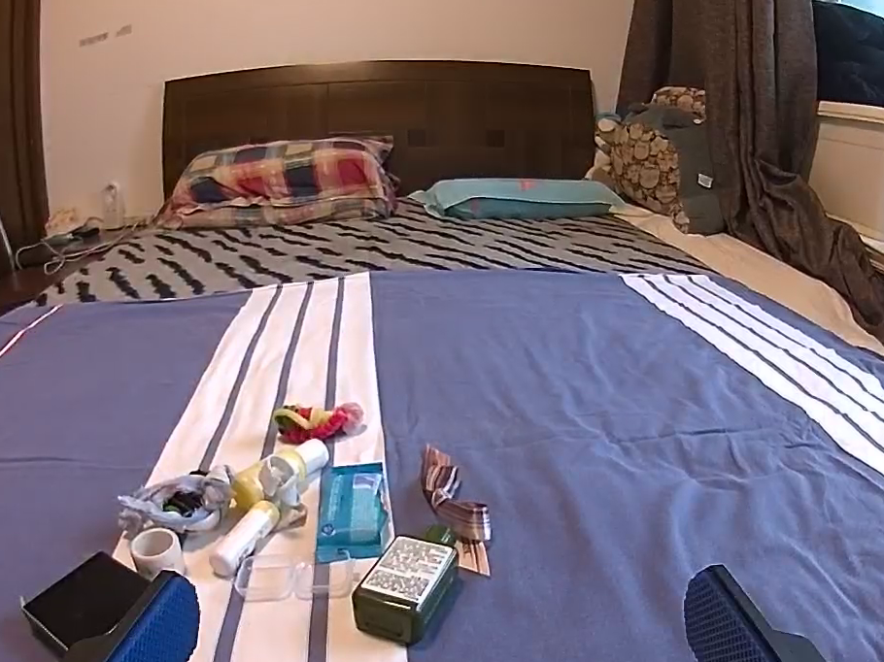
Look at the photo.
- To bring the white tube to the middle of the view, should the image content be dragged right or left? Answer in JSON.
- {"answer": "right"}
- Suppose the striped wrapper and the white tube swapped spots. In the image, which side of the white tube would the striped wrapper then be on: left or right? Answer in JSON.
- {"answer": "left"}
